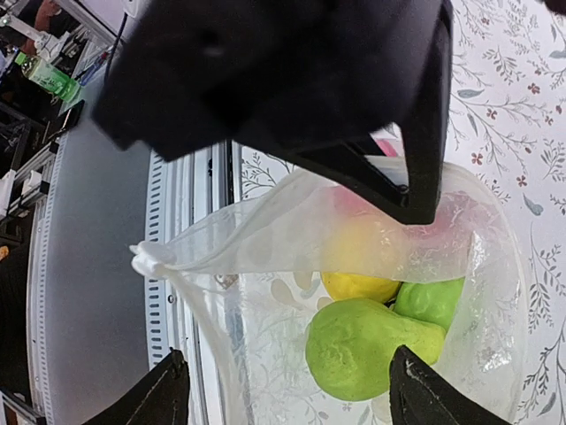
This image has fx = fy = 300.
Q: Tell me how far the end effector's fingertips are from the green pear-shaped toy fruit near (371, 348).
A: 80 mm
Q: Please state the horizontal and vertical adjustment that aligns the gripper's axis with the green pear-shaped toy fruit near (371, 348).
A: right: 48 mm / down: 48 mm
